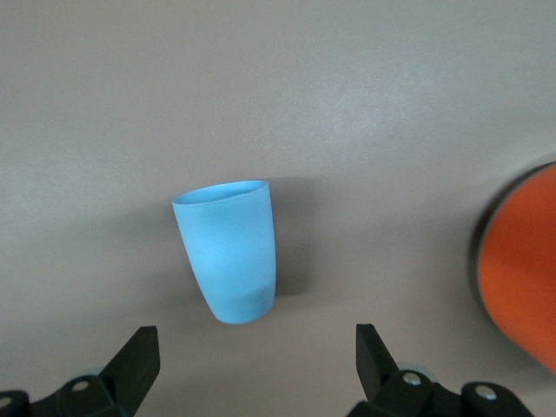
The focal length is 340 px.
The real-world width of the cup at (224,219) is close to 6.8cm.
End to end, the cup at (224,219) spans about 11.8cm.
